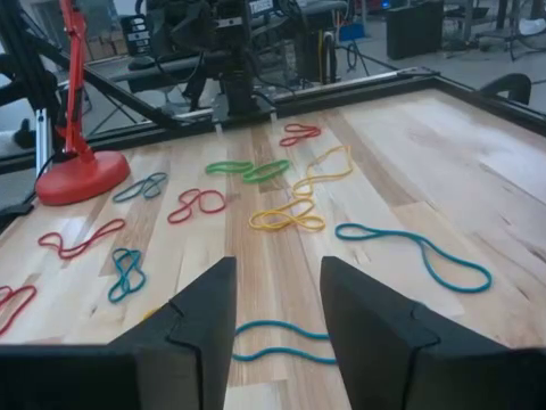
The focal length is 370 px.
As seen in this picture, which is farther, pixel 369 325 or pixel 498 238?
pixel 498 238

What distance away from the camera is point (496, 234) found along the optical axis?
337 millimetres

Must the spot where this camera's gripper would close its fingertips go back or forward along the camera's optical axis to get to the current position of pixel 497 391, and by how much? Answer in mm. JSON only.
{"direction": "back", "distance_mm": 65}

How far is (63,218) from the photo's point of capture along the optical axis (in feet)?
1.614

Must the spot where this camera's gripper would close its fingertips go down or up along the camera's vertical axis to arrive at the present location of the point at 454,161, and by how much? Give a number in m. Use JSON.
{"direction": "up", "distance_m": 0.072}

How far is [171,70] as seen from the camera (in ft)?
3.853

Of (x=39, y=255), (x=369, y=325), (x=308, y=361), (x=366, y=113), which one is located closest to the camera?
(x=369, y=325)

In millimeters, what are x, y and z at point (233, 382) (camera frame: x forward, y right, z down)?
(244, -26, 118)

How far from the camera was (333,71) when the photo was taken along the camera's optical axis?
1.552 metres

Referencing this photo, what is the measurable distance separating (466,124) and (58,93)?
2.264 feet

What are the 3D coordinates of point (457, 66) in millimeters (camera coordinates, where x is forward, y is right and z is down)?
(3794, 1822, -1368)

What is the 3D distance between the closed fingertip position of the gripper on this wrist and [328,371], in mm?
164

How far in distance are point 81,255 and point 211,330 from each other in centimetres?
40.0

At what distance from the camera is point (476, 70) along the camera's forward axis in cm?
361.2

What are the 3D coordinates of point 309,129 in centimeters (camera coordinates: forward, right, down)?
(64.0, 6.2, -12.9)

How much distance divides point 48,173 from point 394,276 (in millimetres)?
550

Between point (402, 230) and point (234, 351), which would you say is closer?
point (234, 351)

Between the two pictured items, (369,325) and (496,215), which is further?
(496,215)

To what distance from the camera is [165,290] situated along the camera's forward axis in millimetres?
333

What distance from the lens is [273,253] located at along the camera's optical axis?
0.360m

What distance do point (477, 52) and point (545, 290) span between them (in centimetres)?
466.0

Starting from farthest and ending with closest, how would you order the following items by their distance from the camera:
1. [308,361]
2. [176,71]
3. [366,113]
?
[176,71]
[366,113]
[308,361]

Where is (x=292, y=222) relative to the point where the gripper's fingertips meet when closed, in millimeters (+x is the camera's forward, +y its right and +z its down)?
(290, 18, 0)

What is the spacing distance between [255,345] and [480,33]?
196.03 inches

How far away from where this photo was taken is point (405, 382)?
0.064 metres

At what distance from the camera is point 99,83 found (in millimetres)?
650

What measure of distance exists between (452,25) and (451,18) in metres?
0.090
